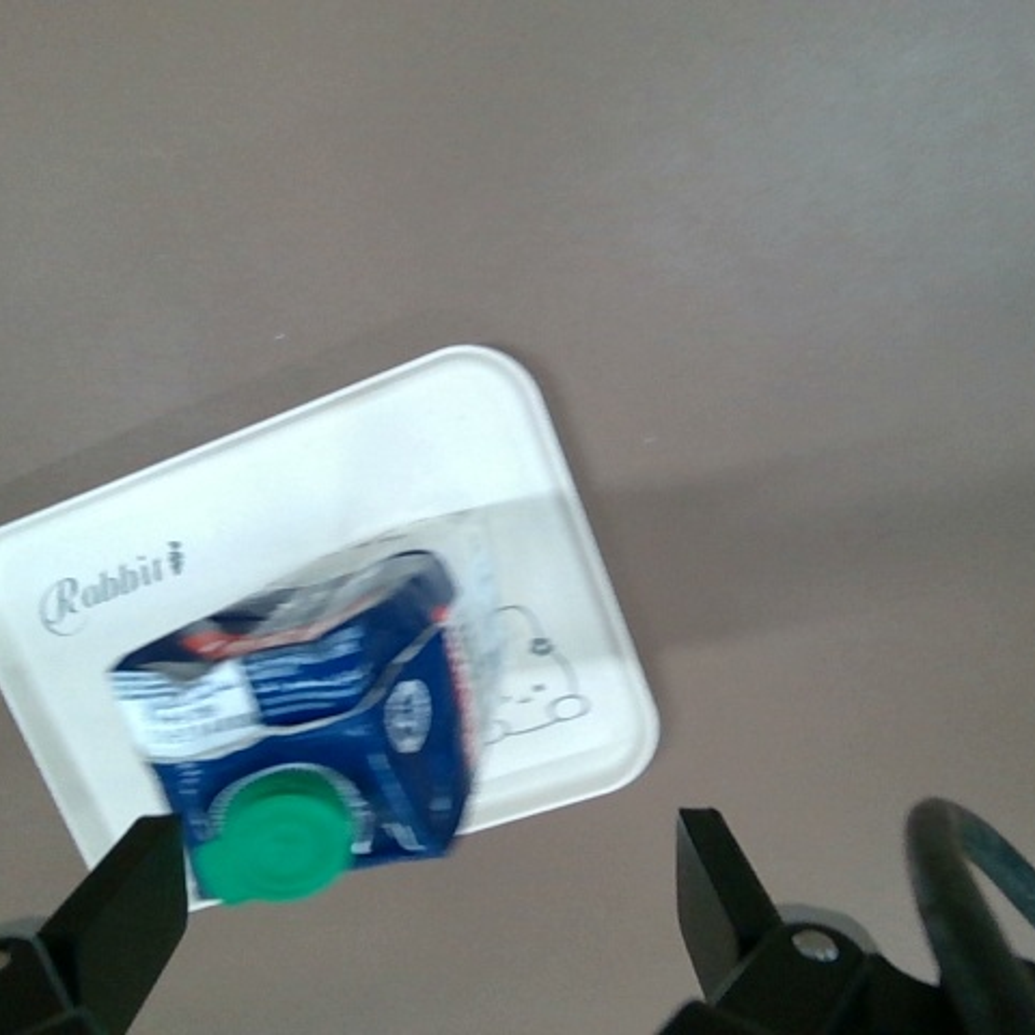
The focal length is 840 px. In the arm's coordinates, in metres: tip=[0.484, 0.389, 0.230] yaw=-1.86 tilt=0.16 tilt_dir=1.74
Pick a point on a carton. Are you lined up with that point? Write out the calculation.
Carton: pixel (333, 723)
Spot straight below the gripper: (528, 559)
Error right in the image ≈ -0.026 m
Error up in the image ≈ 0.010 m, after correcting for the viewing angle (in raw pixels, the point is below the landing spot)
Image right, in the arm's axes = (cos(yaw), sin(yaw)) = (cos(-1.86), sin(-1.86)) = (-0.285, -0.958)
Image up, in the arm's axes = (-sin(yaw), cos(yaw)) = (0.958, -0.285)
Move = error right × image right + error up × image up = -0.026 × (-0.285, -0.958) + 0.010 × (0.958, -0.285) = (0.017, 0.022) m
Goal = tip + move = (0.484, 0.389) + (0.017, 0.022) = (0.501, 0.411) m
Distance to move = √(0.017² + 0.022²) = 0.028 m
Lined up (within 0.02 m)? 0.028 ≥ 0.02, so no
